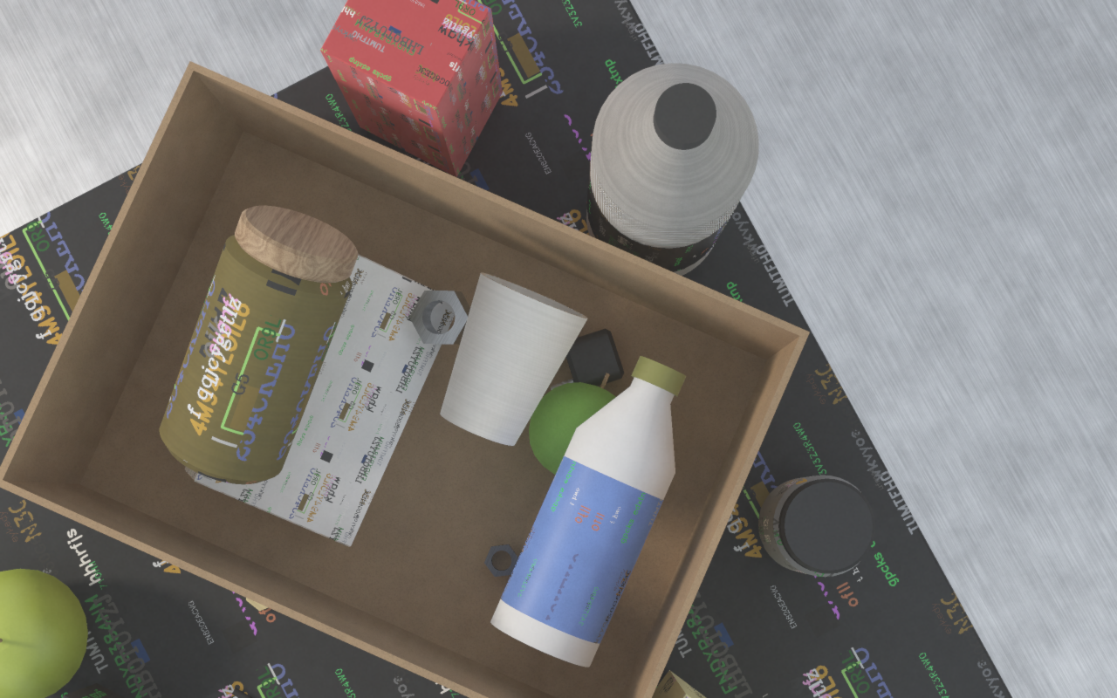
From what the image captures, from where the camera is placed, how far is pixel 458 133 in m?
1.130

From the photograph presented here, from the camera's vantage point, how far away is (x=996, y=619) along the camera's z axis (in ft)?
6.594

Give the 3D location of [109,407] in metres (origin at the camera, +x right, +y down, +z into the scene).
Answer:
(-0.286, 0.038, 1.188)

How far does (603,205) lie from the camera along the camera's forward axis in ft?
3.389

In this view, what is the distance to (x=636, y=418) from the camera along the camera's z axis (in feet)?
3.567

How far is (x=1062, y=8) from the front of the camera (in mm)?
2068

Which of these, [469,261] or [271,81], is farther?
[271,81]

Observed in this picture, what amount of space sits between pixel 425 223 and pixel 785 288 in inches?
9.36

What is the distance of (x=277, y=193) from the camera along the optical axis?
121.4 centimetres

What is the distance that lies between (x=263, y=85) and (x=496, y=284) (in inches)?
41.38

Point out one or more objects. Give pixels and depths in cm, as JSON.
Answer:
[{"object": "jar", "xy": [817, 525], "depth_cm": 108.9}, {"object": "box", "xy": [418, 73], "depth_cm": 101.5}]

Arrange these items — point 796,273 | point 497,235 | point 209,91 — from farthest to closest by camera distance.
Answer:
point 796,273
point 497,235
point 209,91

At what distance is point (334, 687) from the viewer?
1189mm

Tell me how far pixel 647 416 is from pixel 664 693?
17.3 cm

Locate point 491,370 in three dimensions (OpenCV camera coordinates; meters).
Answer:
(-0.039, 0.012, 1.085)

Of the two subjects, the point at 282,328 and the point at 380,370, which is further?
the point at 380,370

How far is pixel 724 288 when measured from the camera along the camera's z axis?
121.2cm

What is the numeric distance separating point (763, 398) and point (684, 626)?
7.03 inches
